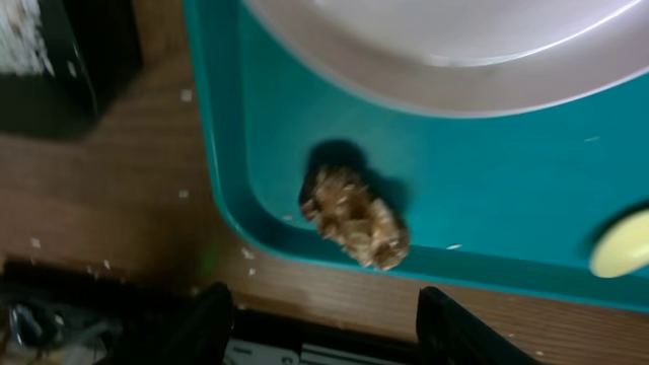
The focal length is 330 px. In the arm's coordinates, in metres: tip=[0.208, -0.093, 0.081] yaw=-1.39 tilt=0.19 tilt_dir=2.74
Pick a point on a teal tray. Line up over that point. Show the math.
Teal tray: pixel (510, 186)
Spot straight below the gripper: (343, 151)
Offset right in the picture ≈ 0.085 m
Offset up in the picture ≈ -0.013 m
Picture right, in the arm's axes = (cos(yaw), sin(yaw)) = (cos(-1.39), sin(-1.39)) = (0.180, -0.984)
Picture up, in the arm's axes = (-sin(yaw), cos(yaw)) = (0.984, 0.180)
Move = offset right * picture right + offset up * picture up = 0.085 * (0.180, -0.984) + (-0.013) * (0.984, 0.180) = (0.003, -0.086) m
Target = tip + move = (0.208, -0.093) + (0.003, -0.086) = (0.211, -0.179) m
Distance to move = sqrt(0.003^2 + (-0.086)^2) = 0.086 m
Lined up before moving (within 0.02 m)? 0.086 >= 0.02, so no
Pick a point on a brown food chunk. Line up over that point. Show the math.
Brown food chunk: pixel (355, 219)
Spot straight below the gripper: (343, 151)
Offset right in the picture ≈ 0.008 m
Offset up in the picture ≈ -0.028 m
Picture right, in the arm's axes = (cos(yaw), sin(yaw)) = (cos(-1.39), sin(-1.39)) = (0.180, -0.984)
Picture up, in the arm's axes = (-sin(yaw), cos(yaw)) = (0.984, 0.180)
Move = offset right * picture right + offset up * picture up = 0.008 * (0.180, -0.984) + (-0.028) * (0.984, 0.180) = (-0.026, -0.013) m
Target = tip + move = (0.208, -0.093) + (-0.026, -0.013) = (0.182, -0.106) m
Distance to move = sqrt((-0.026)^2 + (-0.013)^2) = 0.029 m
Lined up before moving (within 0.02 m)? 0.029 >= 0.02, so no
